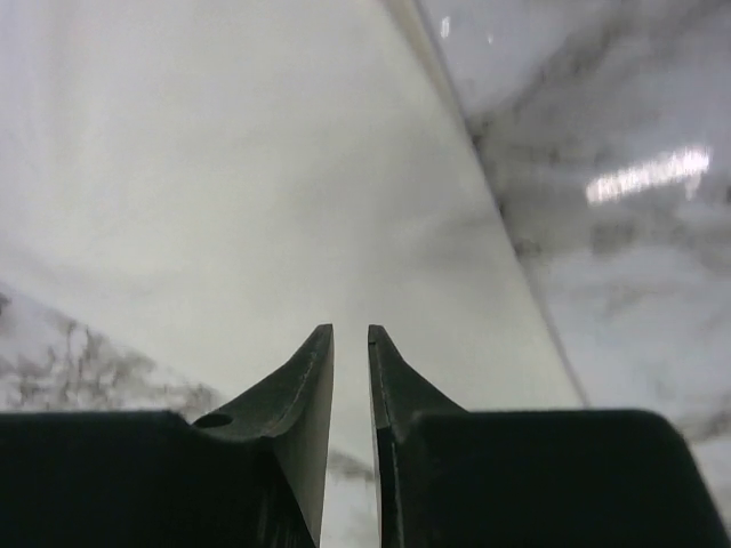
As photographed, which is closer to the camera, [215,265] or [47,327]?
[215,265]

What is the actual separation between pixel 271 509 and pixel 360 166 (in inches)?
5.27

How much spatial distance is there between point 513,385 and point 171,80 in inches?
7.64

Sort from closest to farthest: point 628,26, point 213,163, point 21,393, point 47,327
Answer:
point 628,26
point 213,163
point 47,327
point 21,393

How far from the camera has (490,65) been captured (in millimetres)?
142

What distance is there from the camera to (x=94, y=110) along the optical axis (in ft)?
0.646

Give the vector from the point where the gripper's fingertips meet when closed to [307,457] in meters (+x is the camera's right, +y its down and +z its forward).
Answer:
(-0.006, 0.016, -0.062)

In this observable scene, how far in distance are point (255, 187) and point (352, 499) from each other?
215 millimetres

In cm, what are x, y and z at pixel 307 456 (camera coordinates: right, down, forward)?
(-1.2, 3.5, 8.7)

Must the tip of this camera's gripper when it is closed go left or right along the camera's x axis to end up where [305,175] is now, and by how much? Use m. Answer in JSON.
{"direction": "left", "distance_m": 0.019}

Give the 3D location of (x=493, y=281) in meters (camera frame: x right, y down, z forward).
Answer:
(0.050, 0.002, 0.179)

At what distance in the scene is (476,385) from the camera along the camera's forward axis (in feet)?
0.684

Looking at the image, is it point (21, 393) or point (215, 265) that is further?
point (21, 393)

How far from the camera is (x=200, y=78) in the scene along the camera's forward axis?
17.3cm

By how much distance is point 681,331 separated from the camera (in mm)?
166

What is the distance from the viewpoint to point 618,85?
134 mm

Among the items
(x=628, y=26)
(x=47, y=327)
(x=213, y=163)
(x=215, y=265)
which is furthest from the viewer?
(x=47, y=327)

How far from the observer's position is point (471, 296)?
7.33 inches

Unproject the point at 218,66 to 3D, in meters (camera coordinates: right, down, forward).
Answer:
(-0.057, -0.080, 0.169)

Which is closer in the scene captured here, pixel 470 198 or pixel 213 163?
pixel 470 198

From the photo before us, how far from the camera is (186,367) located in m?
0.276

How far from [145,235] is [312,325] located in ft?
0.319

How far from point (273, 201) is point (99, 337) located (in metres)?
0.183

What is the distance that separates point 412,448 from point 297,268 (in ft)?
0.570

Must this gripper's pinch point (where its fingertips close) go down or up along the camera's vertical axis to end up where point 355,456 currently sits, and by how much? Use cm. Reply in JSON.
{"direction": "down", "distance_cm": 8.8}

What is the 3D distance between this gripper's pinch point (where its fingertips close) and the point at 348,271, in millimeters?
54

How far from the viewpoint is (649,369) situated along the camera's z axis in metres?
0.178
